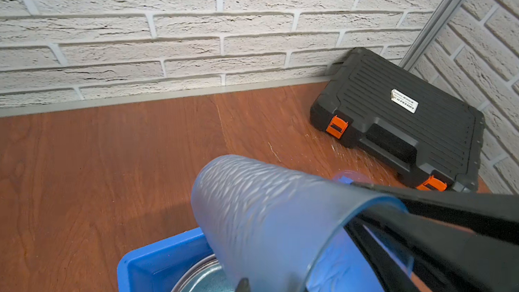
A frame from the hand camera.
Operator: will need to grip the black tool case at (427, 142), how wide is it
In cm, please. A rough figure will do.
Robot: roughly 36 centimetres
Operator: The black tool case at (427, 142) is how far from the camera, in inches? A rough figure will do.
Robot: roughly 20 inches
